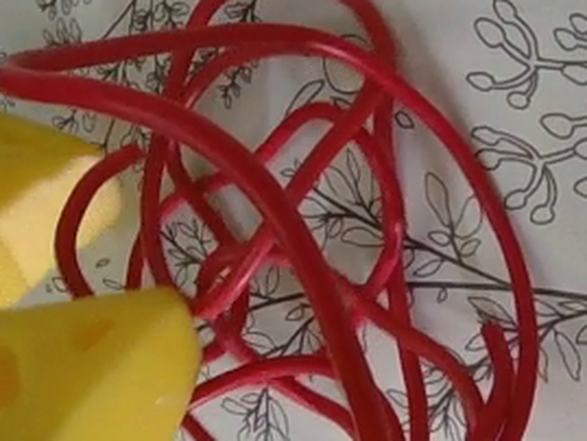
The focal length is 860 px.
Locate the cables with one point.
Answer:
(315, 221)

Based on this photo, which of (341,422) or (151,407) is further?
(341,422)

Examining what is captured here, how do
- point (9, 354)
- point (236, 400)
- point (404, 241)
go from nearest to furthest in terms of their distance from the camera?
1. point (9, 354)
2. point (404, 241)
3. point (236, 400)

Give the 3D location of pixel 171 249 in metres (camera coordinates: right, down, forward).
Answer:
(-0.021, 0.005, 0.152)

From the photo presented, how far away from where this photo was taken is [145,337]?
10.5 centimetres

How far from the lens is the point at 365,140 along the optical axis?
0.402ft

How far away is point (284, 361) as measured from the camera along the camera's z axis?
138 millimetres

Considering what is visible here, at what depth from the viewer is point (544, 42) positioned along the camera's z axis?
10.8cm

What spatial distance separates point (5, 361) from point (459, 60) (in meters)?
0.068

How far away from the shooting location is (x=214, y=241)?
0.146 metres

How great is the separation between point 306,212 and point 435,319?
26mm

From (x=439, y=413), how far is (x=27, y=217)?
2.78 inches

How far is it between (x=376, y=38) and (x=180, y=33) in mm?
31

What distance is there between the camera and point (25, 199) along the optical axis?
13.6 cm

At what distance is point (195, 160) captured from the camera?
0.471ft

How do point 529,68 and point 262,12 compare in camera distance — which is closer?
point 529,68

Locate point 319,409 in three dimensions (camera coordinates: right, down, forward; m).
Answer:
(0.004, 0.030, 0.138)

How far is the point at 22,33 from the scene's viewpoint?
0.163 meters
